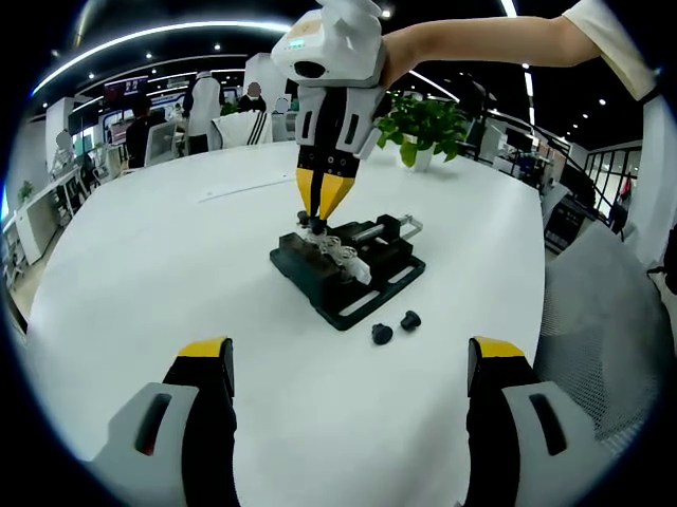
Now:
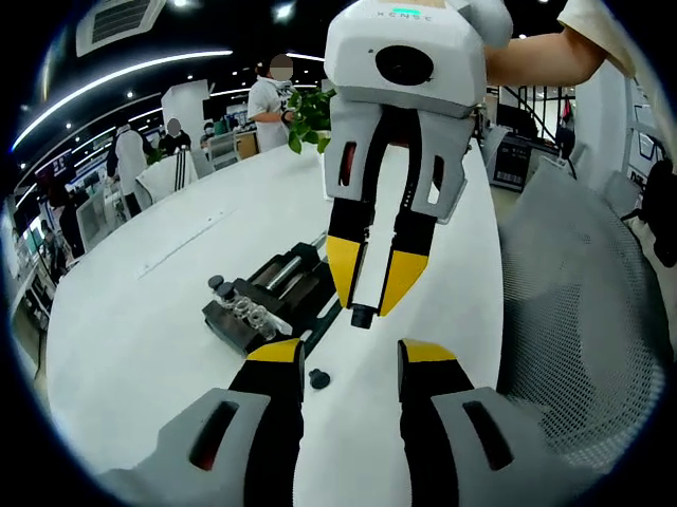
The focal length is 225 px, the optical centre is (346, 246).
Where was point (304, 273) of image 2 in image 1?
[384, 240]
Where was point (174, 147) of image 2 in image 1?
[248, 109]
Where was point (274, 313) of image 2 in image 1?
[360, 259]
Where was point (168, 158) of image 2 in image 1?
[249, 113]
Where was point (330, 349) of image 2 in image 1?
[395, 312]
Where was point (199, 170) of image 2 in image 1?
[275, 135]
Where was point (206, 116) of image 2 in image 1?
[287, 91]
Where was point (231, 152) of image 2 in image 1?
hidden
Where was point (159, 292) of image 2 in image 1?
[219, 218]
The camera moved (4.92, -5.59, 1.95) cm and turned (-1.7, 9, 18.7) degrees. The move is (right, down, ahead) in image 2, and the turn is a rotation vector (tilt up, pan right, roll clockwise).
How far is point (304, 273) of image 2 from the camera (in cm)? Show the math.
In image 1: (384, 240)
Lens distortion: small
With the camera's turn undone = (384, 240) rotated by (1.7, -9, -18.7) degrees = (344, 227)
Shift in y = 227 - 273 = -46 px
Pixels from centre = 227 - 246 = -19 px
Depth = (focal length * move down - pixels from centre * move ahead) / shift = (225 * (-5.59) - (-19) * 1.95) / (-46) = (-1257.75 - (-37.05)) / (-46) = -1220.7 / (-46) = 26.5 cm
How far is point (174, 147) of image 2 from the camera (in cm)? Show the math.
In image 1: (248, 109)
Lens distortion: too large to triangulate
Depth by eye ≈ 228.4 cm
